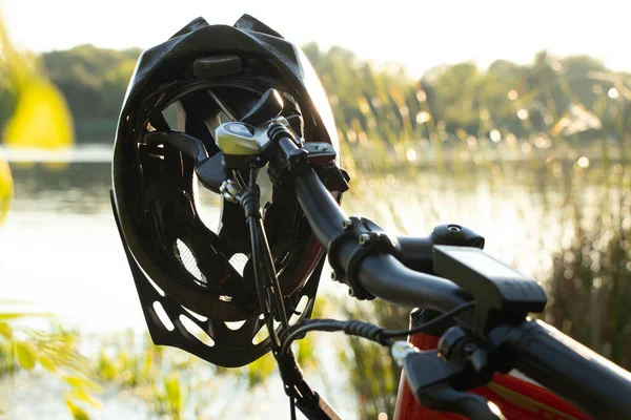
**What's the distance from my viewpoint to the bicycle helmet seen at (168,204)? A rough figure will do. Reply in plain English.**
From the viewpoint of this photo, the bicycle helmet seen at (168,204) is 1080 mm away.

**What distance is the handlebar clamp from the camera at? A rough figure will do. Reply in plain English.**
From the viewpoint of this photo, the handlebar clamp is 773 mm away.

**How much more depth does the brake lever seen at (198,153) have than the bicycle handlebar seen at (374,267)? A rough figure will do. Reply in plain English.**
Along the optical axis, the brake lever seen at (198,153) is offset behind the bicycle handlebar seen at (374,267) by 226 mm.

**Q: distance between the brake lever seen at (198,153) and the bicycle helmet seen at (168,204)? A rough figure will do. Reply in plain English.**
In the real scene, the brake lever seen at (198,153) and the bicycle helmet seen at (168,204) are separated by 103 mm, point to point.

